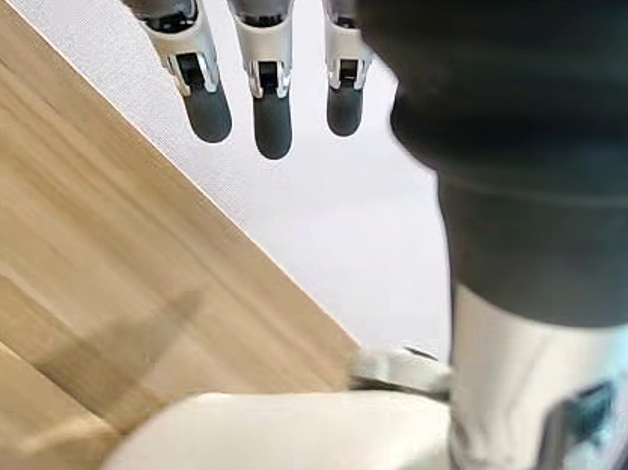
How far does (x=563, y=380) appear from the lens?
0.059 m

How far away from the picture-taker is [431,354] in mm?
218

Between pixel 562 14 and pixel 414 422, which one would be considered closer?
pixel 562 14

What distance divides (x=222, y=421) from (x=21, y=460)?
43 millimetres

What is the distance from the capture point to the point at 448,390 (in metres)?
0.127

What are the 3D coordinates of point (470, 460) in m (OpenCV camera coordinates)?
(0.026, 0.037, 0.079)

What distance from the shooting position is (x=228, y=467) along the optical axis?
0.107 meters

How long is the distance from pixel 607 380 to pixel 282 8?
8.8 cm

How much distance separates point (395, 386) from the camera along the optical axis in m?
0.129

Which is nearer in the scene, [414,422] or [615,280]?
[615,280]

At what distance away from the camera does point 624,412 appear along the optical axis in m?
0.271

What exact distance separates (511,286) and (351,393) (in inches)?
3.20

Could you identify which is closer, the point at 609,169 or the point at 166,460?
the point at 609,169

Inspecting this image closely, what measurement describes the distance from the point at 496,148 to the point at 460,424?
5.2 cm

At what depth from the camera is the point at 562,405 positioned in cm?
6.9

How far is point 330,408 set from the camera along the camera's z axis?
119 millimetres

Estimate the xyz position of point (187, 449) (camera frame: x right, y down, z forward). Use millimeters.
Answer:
(-30, 50, 110)

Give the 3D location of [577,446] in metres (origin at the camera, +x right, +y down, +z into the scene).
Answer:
(0.041, 0.033, 0.074)

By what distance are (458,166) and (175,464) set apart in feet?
0.303

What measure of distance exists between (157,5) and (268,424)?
4.01 inches

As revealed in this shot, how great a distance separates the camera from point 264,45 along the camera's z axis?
112 mm
